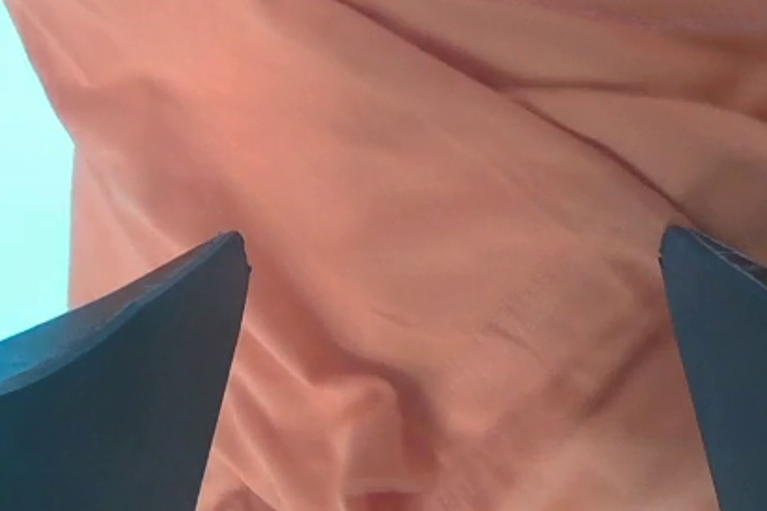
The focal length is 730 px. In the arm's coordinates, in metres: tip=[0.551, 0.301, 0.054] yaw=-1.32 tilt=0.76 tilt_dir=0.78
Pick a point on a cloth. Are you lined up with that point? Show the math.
Cloth: pixel (450, 86)
Going straight down, the gripper lands at: (501, 216)
Error right in the picture ≈ -0.013 m
Error up in the picture ≈ 0.030 m
Picture right, in the arm's axes = (cos(yaw), sin(yaw)) = (cos(-1.32), sin(-1.32)) = (0.248, -0.969)
Picture up, in the arm's axes = (-sin(yaw), cos(yaw)) = (0.969, 0.248)
Move = error right × picture right + error up × picture up = -0.013 × (0.248, -0.969) + 0.030 × (0.969, 0.248) = (0.026, 0.020) m
Goal = tip + move = (0.551, 0.301) + (0.026, 0.020) = (0.577, 0.321) m
Length of the move = √(0.026² + 0.020²) = 0.033 m
Lined up (within 0.02 m)? 0.033 ≥ 0.02, so no
